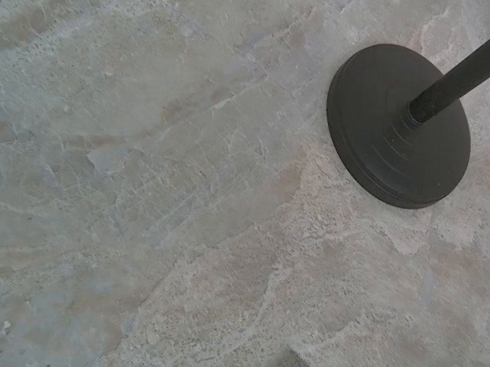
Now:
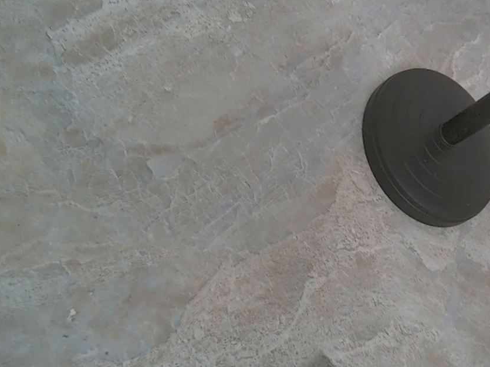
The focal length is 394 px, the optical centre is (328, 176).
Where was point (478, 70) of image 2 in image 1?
[447, 44]
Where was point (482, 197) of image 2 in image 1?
[453, 175]
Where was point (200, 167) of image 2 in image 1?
[149, 159]
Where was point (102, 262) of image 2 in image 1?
[40, 268]
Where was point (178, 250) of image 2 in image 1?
[126, 249]
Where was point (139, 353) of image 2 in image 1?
[86, 363]
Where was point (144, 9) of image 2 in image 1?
out of view
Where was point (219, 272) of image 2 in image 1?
[174, 270]
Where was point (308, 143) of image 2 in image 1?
[269, 127]
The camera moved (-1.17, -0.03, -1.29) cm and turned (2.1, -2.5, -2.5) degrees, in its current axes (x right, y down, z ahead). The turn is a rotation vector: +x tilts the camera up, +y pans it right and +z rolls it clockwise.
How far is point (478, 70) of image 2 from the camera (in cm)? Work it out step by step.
Match in image 1: (447, 44)
Lens distortion: small, but non-square pixels can throw off triangulation
Depth by eye ≈ 33.9 cm
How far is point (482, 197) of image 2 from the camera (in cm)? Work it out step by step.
Match in image 1: (453, 175)
Lens distortion: small
Without the rotation = (453, 175) rotated by (-2.1, 2.5, 2.5) degrees = (472, 195)
Disparity in x = 472 - 482 = -10 px
Pixels from centre = 472 - 328 = 144 px
Depth = (focal length * move right - pixels from centre * move ahead) / disparity = (394 * (-1.17) - 144 * (-1.29)) / (-10) = (-460.98 - (-185.76)) / (-10) = -275.22 / (-10) = 27.5 cm
